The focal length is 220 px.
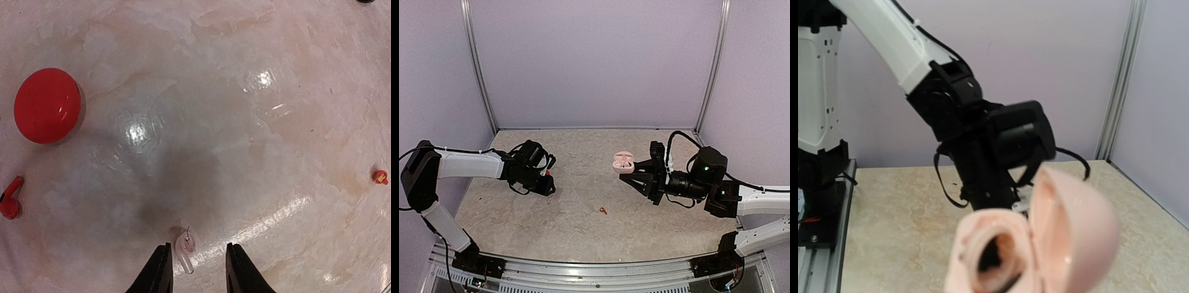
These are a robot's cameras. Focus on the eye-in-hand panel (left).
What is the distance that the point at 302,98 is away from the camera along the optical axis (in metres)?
0.155

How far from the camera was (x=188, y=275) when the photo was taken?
13.6 cm

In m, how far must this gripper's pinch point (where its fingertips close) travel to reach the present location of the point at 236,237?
0.057

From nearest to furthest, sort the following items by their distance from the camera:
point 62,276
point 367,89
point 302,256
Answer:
point 62,276, point 302,256, point 367,89

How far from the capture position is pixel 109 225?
0.129 meters

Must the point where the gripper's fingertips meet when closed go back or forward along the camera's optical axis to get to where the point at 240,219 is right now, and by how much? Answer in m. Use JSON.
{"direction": "forward", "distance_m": 0.049}

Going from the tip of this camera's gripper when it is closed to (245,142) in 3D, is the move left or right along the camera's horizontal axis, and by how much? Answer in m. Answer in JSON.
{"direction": "right", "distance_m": 0.033}

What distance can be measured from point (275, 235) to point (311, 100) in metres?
0.111

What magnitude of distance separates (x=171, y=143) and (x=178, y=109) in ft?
0.074

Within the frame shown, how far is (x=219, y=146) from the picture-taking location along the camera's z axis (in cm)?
14.3

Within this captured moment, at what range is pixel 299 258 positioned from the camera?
15.1cm

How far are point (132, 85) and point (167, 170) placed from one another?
2.40 inches

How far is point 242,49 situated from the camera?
149 millimetres

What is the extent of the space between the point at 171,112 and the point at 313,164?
0.116 metres

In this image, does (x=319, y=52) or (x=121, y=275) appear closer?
(x=121, y=275)

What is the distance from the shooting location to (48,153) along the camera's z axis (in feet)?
0.406

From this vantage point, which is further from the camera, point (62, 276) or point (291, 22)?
point (291, 22)

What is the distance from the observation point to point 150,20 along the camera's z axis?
13.8 centimetres

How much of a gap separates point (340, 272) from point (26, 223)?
28.3 cm

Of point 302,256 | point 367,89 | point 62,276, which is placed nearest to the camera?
point 62,276

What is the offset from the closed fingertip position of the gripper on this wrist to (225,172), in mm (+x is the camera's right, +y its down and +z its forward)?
(18, -34, 48)

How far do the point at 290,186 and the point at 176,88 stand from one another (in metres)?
0.109

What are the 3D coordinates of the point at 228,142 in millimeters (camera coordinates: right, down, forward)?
(22, -3, 144)

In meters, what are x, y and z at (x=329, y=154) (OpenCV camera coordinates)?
(0.112, 0.006, 0.158)

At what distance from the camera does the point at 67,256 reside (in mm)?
122

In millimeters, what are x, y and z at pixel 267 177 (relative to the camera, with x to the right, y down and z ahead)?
(51, 22, 148)

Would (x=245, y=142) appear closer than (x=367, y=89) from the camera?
Yes
